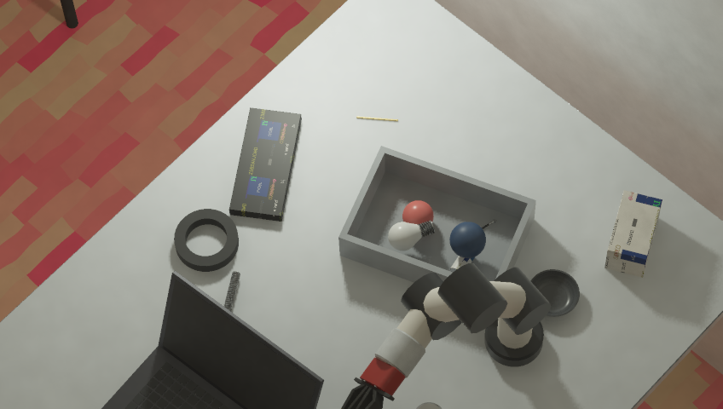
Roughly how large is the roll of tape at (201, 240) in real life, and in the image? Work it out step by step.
Real size ≈ 11.6 cm
Opposite edges: (174, 240), (238, 240)
Size in pixels = 238 - 174 = 64 px
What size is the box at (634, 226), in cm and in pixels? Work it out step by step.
Real size ≈ 14.2 cm
Opposite edges: (623, 272), (643, 195)
Size in pixels = √((643 - 623)² + (272 - 195)²) = 80 px
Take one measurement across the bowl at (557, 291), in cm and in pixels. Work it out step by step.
Real size ≈ 8.4 cm
Opposite edges: (548, 270), (567, 312)
Size in pixels = √((567 - 548)² + (312 - 270)²) = 46 px
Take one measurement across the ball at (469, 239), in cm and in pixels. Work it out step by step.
Real size ≈ 6.3 cm
Opposite edges: (449, 239), (485, 239)
Size in pixels = 485 - 449 = 36 px
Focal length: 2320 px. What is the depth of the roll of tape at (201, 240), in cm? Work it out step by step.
Distance = focal length · real size / size in pixels = 2320 · 11.6 / 64 = 420.5 cm
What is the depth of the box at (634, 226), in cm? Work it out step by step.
Distance = focal length · real size / size in pixels = 2320 · 14.2 / 80 = 411.8 cm
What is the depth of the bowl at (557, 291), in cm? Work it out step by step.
Distance = focal length · real size / size in pixels = 2320 · 8.4 / 46 = 423.7 cm
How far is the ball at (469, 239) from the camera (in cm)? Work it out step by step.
Distance = focal length · real size / size in pixels = 2320 · 6.3 / 36 = 406.0 cm
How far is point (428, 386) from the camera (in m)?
4.073
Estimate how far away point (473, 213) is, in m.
4.223
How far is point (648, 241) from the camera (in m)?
4.110
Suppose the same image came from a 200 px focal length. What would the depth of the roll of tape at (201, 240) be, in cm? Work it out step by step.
Distance = focal length · real size / size in pixels = 200 · 11.6 / 64 = 36.2 cm
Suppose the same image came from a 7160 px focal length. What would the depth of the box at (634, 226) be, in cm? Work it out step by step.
Distance = focal length · real size / size in pixels = 7160 · 14.2 / 80 = 1270.9 cm
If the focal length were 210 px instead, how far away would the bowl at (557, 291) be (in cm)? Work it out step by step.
Distance = focal length · real size / size in pixels = 210 · 8.4 / 46 = 38.3 cm
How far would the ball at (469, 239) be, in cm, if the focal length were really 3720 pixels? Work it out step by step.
Distance = focal length · real size / size in pixels = 3720 · 6.3 / 36 = 651.0 cm
